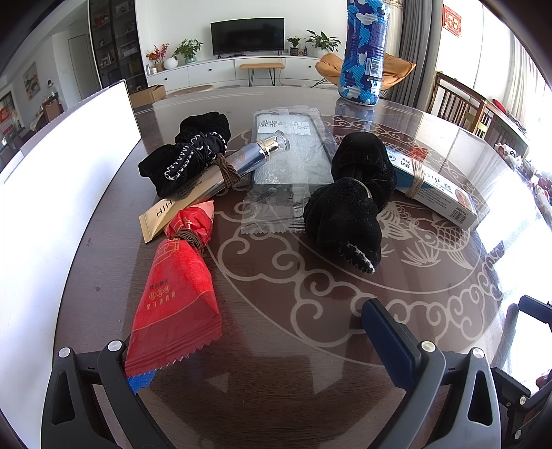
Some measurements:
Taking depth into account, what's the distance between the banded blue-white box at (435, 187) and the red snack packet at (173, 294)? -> Roughly 211 millimeters.
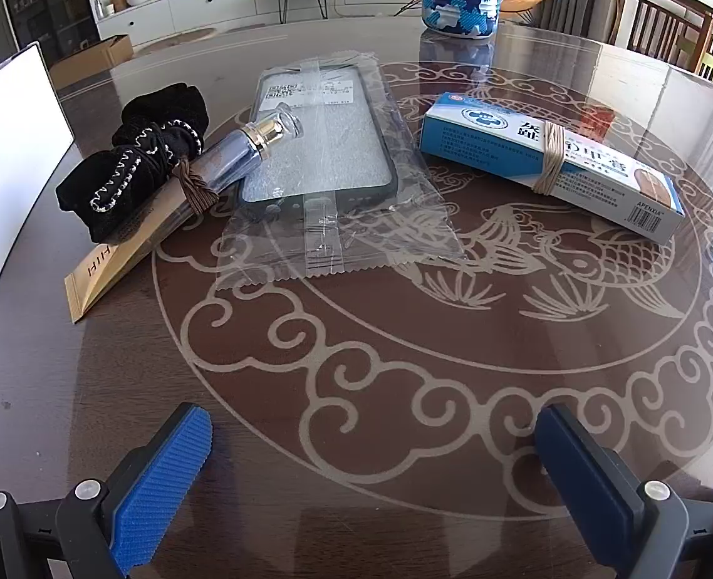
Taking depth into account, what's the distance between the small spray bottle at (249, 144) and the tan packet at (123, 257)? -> Roughly 74 millimeters.
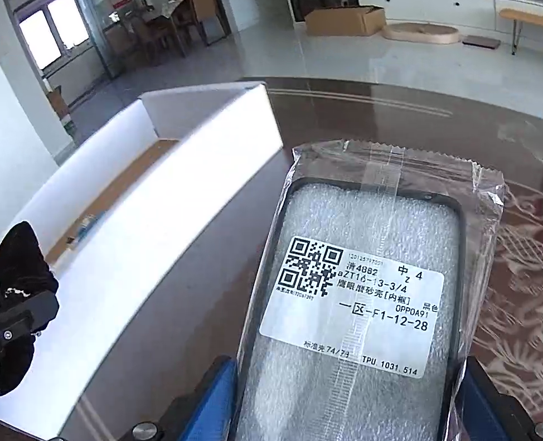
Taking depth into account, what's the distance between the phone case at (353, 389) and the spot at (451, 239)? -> Roughly 57 millimeters.
